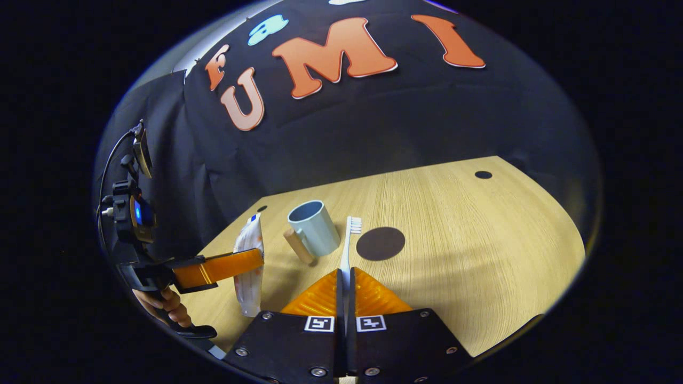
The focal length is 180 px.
Question: What distance is the table @ [480, 250] from the camera at in m? Just the number.
Answer: 0.183

Question: Figure out whether the dark round coaster @ [380, 243] or the surface at [361, 297] is nearer the camera.
Answer: surface at [361, 297]

Question: Need to know the nearer one: the surface at [217, 194] or the surface at [427, 213].
Answer: surface at [427, 213]

